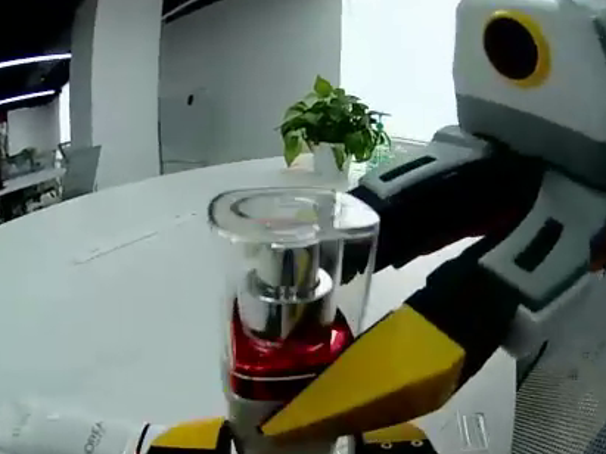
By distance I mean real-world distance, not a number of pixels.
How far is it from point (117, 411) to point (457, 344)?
0.23 meters

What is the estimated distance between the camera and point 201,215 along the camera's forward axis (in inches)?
24.29

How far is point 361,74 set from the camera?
8.036 feet

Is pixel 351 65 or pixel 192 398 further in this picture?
pixel 351 65

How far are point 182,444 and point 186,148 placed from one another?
3.84m

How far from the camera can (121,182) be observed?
8.565ft

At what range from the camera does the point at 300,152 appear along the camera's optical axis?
1247 millimetres

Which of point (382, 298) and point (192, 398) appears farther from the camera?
point (382, 298)

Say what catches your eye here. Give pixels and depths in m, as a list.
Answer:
- round white table (62, 304): 0.285 m
- white tube (70, 437): 0.115 m
- white pump bottle (286, 350): 0.073 m
- potted plant (332, 126): 1.037 m

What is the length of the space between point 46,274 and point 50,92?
5605 mm

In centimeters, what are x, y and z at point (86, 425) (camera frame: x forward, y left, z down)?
(12.6, 13.4, 11.6)

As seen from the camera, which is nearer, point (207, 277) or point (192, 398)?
point (192, 398)

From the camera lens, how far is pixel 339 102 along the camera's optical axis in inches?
43.45

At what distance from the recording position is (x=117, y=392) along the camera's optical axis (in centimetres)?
18.4

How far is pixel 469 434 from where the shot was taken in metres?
0.14

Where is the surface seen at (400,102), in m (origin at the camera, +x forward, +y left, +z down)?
(2.364, -0.804, -1.056)

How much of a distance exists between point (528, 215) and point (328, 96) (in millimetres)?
1198

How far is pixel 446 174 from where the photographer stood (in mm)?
112
